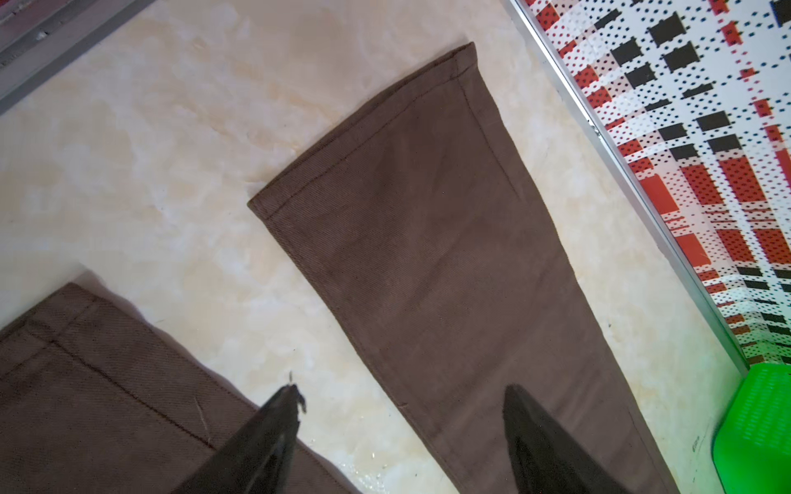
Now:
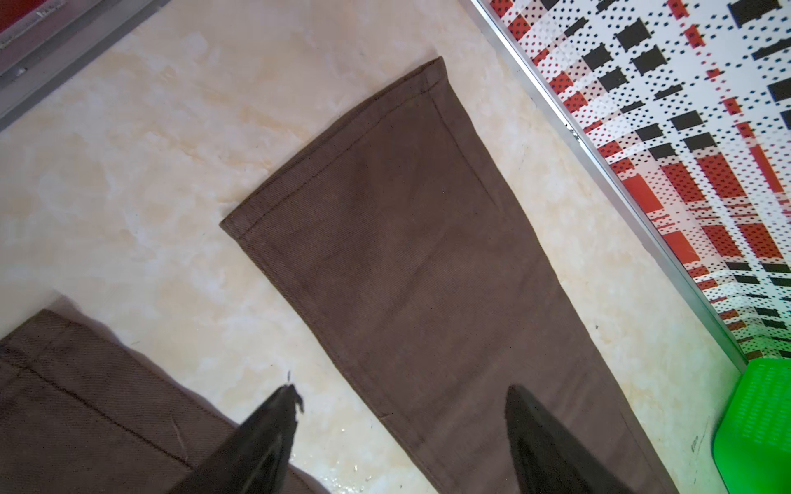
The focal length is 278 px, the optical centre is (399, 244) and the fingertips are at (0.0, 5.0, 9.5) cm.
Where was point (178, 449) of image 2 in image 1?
[201, 430]
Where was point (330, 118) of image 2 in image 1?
[359, 100]
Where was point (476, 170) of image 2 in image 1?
[501, 161]
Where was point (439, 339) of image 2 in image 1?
[459, 331]
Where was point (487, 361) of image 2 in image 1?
[504, 354]
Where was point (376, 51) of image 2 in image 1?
[407, 33]
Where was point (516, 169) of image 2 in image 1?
[540, 162]
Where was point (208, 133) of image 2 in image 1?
[237, 109]
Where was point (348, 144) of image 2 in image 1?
[376, 128]
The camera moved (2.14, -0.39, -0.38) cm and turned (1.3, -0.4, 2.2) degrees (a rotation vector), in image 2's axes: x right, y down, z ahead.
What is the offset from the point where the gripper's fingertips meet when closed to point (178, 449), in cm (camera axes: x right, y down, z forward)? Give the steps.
In image 1: (201, 430)
Lens distortion: small
Without the rotation = (201, 430) rotated by (-1.3, 0.4, -2.2) degrees = (208, 446)
Parallax in x = 208 - 178 = 30 px
Pixels from centre = 208 - 399 = -191 px
Depth = (focal length × move right - pixels from centre × move ahead) / parallax = (278 × 2.14 - (-191) × (-0.38)) / 30 = (594.92 - 72.58) / 30 = 522.34 / 30 = 17.4 cm
Right of the camera ≈ -13.9 cm
Down from the camera ≈ 12.1 cm
Offset = (right, down, depth) - fingertips = (-13.9, 12.1, 17.4) - (0.0, 5.0, 9.5) = (-13.9, 7.1, 7.9) cm
Would closing now pinch that exact spot? no
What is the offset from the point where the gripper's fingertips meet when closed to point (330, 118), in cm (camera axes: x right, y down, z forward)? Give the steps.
In image 1: (359, 100)
Lens distortion: small
Without the rotation = (359, 100) rotated by (-1.3, 0.4, -2.2) degrees = (356, 110)
Parallax in x = 356 - 330 = 26 px
Pixels from centre = 356 - 399 = -43 px
Depth = (focal length × move right - pixels from centre × move ahead) / parallax = (278 × 2.14 - (-43) × (-0.38)) / 26 = (594.92 - 16.34) / 26 = 578.58 / 26 = 22.3 cm
Right of the camera ≈ -5.6 cm
Down from the camera ≈ -9.4 cm
Offset = (right, down, depth) - fingertips = (-5.6, -9.4, 22.3) - (0.0, 5.0, 9.5) = (-5.6, -14.4, 12.8) cm
Would closing now pinch that exact spot? no
